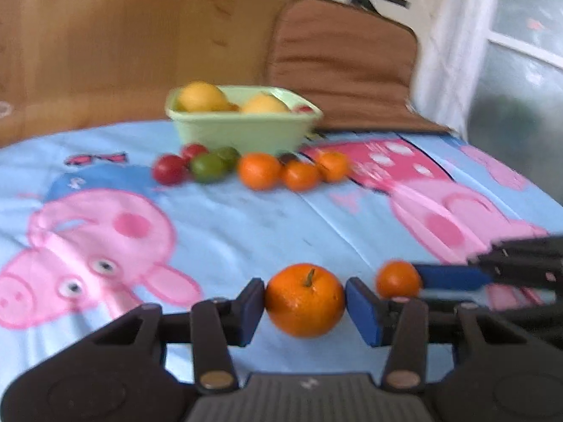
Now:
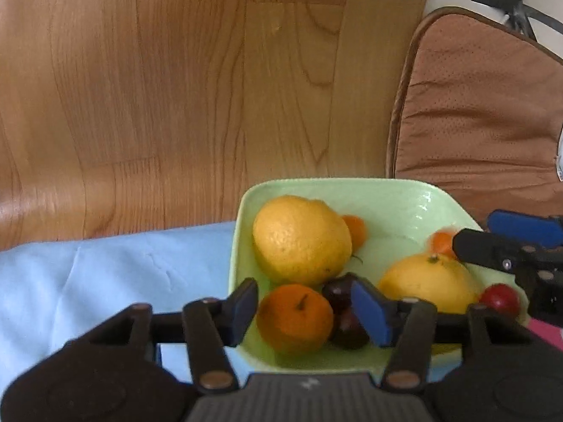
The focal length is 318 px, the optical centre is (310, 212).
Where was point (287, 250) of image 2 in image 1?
[196, 103]
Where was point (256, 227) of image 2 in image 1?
[181, 98]
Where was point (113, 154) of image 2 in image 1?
[95, 84]
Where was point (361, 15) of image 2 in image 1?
[244, 3]
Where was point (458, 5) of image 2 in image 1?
out of view
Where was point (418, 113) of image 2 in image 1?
[282, 59]
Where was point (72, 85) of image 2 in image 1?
[77, 39]
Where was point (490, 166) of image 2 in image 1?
[342, 97]
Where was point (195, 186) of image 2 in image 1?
[143, 104]
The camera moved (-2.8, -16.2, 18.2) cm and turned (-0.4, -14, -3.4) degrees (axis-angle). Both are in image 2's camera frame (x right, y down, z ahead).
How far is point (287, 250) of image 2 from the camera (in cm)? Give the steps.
Same point in image 1: (196, 103)
Lens distortion: too large to triangulate
Depth by eye ≈ 18.8 cm
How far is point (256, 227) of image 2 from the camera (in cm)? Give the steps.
Same point in image 1: (181, 98)
Lens distortion: too large to triangulate
Depth by eye ≈ 19.9 cm
